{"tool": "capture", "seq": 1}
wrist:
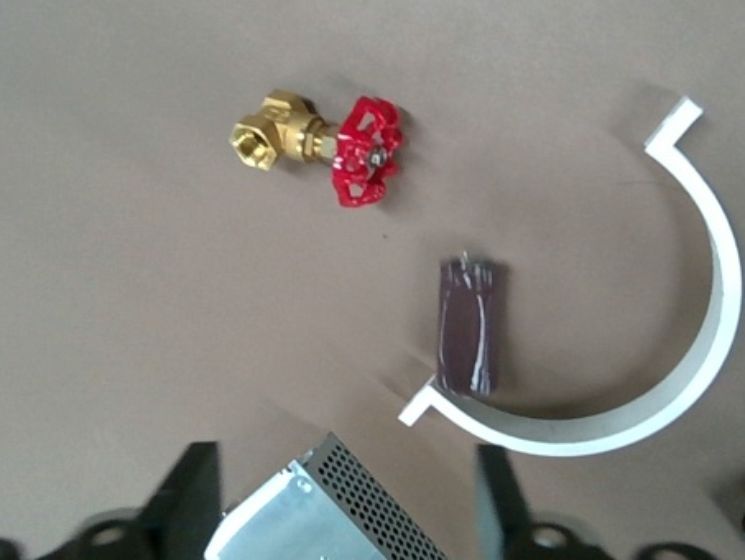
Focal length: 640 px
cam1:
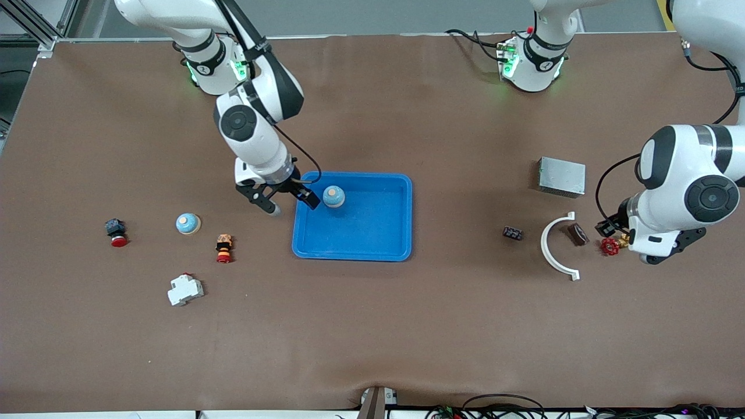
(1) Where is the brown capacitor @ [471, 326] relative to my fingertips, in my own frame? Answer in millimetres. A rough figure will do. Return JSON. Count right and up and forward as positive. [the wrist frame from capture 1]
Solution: {"right_mm": 51, "up_mm": 15, "forward_mm": 141}
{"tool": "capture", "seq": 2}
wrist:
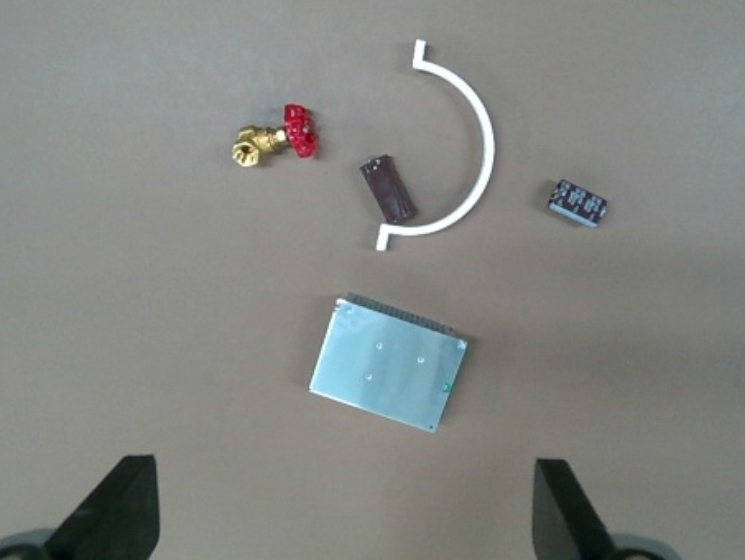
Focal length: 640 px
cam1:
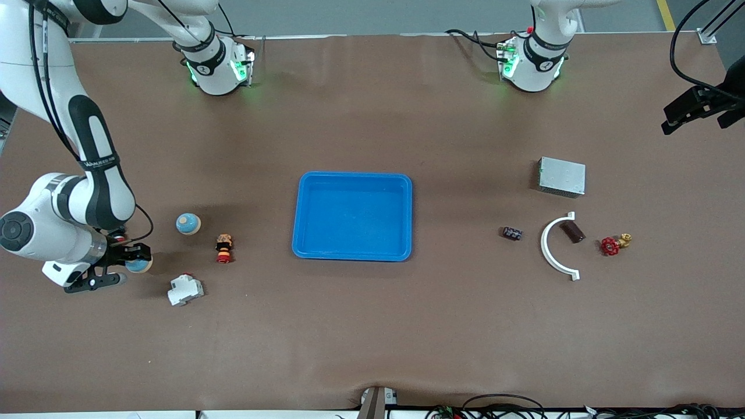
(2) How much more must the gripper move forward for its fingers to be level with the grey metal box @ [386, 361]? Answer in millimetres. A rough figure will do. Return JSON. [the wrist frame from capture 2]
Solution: {"estimate_mm": 441}
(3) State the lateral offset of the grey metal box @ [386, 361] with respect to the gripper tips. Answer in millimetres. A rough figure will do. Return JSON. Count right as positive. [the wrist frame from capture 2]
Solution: {"right_mm": 12}
